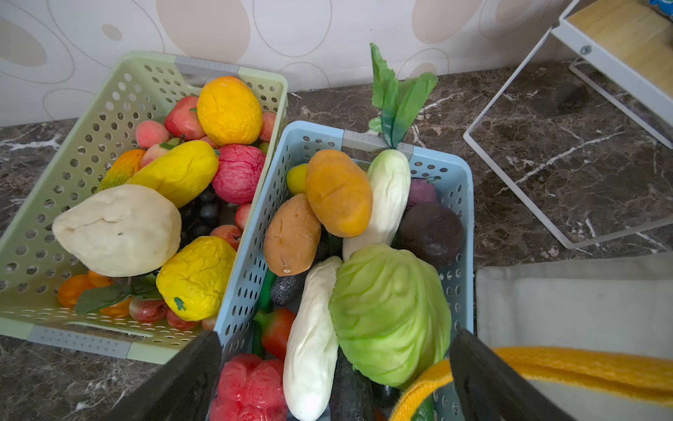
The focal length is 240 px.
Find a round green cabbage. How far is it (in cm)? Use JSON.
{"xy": [389, 307], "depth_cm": 15.2}
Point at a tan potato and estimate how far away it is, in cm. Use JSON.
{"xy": [293, 233], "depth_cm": 21.7}
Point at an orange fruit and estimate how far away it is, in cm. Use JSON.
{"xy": [73, 287], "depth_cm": 24.5}
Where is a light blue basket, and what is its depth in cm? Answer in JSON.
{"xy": [307, 138], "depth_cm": 27.3}
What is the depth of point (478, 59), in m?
0.43
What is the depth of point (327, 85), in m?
0.41
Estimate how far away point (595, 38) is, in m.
0.21
